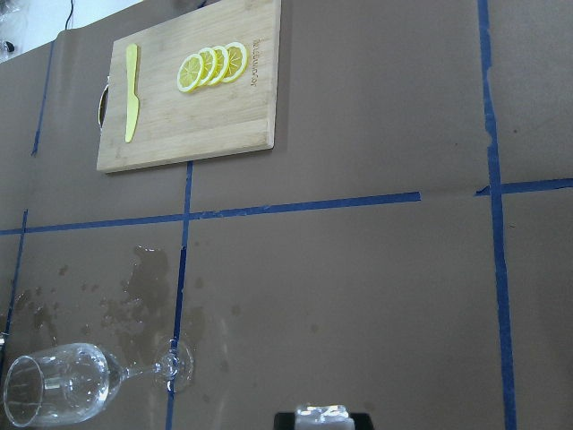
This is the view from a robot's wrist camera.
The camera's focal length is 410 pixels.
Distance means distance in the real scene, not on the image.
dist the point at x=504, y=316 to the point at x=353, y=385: 166 mm
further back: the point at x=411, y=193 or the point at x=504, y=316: the point at x=411, y=193
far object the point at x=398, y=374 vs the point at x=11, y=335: the point at x=11, y=335
